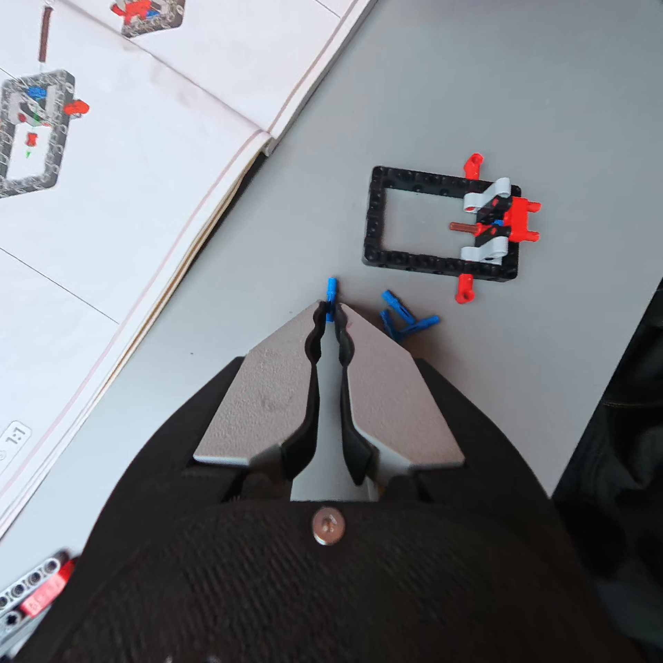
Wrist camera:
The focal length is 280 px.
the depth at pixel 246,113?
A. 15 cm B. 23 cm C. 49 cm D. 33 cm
A
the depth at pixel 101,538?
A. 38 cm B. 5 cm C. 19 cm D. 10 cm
B
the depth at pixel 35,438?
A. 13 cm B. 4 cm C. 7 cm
A
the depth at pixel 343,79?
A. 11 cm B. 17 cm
B
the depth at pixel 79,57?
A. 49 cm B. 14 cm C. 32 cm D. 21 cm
B
